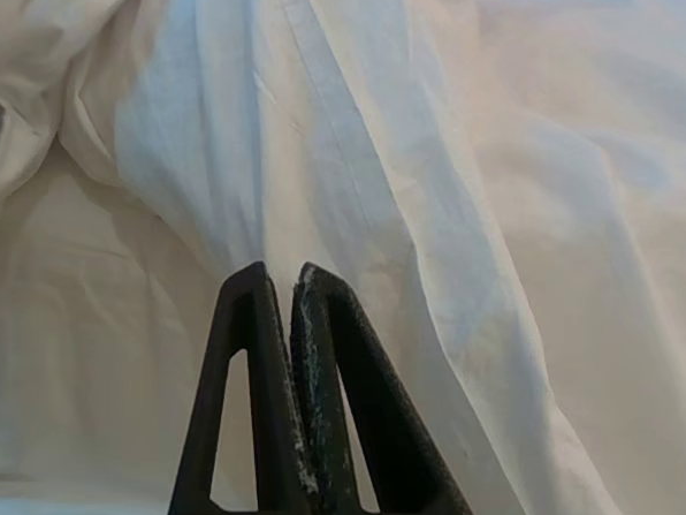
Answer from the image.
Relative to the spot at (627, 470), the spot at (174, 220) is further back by 5.1 cm.
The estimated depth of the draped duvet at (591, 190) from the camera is 30.2 cm.
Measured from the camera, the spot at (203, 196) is 32.0 cm away.
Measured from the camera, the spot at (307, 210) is 29.4 cm away.
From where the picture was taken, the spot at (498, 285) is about 27.3 cm away.
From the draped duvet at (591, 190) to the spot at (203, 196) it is 15.5 cm.
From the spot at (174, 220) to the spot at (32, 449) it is 24.9 cm.
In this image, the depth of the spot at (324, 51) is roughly 30.3 cm.
